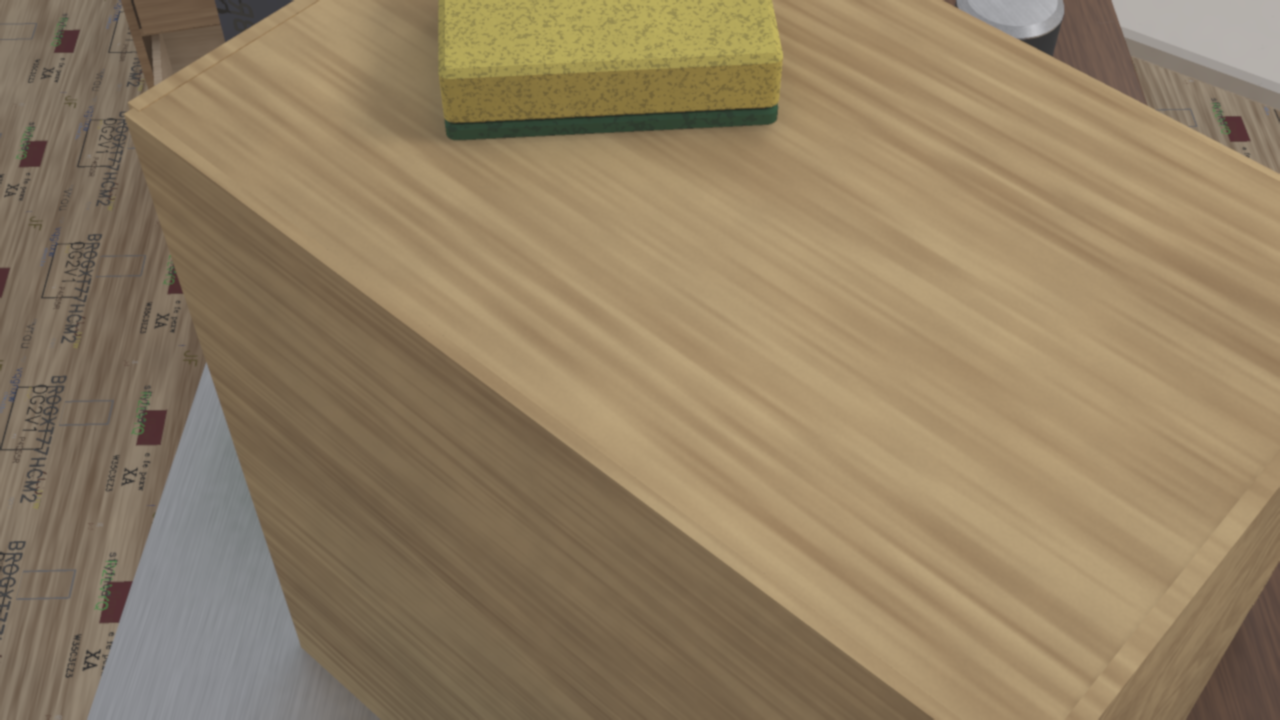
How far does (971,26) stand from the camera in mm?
490

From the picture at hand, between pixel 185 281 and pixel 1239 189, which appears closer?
pixel 1239 189

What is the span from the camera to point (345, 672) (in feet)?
2.24

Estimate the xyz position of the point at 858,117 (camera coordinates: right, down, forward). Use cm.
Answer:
(6.4, -7.1, 46.4)

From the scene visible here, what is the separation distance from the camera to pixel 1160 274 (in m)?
0.43

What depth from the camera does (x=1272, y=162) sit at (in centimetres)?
210.3

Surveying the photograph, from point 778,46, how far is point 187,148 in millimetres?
171

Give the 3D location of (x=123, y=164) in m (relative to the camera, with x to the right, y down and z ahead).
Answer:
(-0.680, -0.257, 2.097)

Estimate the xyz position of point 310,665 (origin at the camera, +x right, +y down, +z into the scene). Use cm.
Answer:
(-14.6, 13.5, 70.5)

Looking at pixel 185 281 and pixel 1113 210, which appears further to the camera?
pixel 185 281

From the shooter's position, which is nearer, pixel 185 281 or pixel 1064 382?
pixel 1064 382

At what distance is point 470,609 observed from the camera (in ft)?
1.69

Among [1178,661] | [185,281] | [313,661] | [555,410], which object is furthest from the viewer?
[313,661]

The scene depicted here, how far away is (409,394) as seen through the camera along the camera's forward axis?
1.448ft

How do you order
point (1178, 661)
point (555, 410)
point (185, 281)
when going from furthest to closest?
point (185, 281) > point (1178, 661) > point (555, 410)

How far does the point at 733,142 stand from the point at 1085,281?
0.348ft

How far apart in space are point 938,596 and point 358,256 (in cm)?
17.8

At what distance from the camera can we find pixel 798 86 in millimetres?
473

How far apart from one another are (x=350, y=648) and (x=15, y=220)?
156.6 centimetres

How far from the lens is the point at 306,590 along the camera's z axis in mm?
645

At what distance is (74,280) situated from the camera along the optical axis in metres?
1.97

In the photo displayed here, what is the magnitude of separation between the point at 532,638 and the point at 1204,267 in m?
0.22

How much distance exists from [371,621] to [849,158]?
272mm
